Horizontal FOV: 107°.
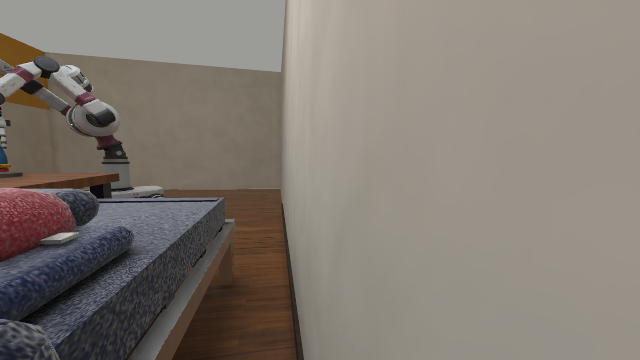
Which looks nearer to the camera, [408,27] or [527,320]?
[527,320]

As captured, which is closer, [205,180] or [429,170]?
[429,170]

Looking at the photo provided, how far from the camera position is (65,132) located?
482.2 centimetres

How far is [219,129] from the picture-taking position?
534.2 cm

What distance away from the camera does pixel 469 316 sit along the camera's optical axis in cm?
13.7

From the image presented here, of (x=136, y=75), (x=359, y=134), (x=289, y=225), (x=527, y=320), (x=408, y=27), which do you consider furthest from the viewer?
(x=136, y=75)

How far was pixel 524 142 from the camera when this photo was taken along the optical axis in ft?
0.350

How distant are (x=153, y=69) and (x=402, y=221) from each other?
6397mm

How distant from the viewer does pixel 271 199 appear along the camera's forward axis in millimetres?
4415

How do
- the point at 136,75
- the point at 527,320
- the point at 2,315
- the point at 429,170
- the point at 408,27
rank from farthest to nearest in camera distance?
1. the point at 136,75
2. the point at 2,315
3. the point at 408,27
4. the point at 429,170
5. the point at 527,320

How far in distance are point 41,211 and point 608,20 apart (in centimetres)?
85.0

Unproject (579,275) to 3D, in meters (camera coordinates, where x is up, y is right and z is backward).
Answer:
(-0.035, 0.095, -0.087)

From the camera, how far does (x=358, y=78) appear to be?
1.056 feet

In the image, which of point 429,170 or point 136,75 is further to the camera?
point 136,75

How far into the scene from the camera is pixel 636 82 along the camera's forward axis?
0.242 ft

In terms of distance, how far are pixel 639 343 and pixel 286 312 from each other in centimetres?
143.7

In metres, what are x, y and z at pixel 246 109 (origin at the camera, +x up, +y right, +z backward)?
(1.602, -1.670, -5.397)

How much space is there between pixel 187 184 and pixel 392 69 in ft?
19.582

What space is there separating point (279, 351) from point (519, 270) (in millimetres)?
1213

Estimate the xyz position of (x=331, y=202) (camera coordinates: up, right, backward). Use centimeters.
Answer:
(-4.5, 2.3, -47.6)

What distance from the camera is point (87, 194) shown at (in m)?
0.730

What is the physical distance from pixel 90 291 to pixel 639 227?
74.0 centimetres

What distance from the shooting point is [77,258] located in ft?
1.634
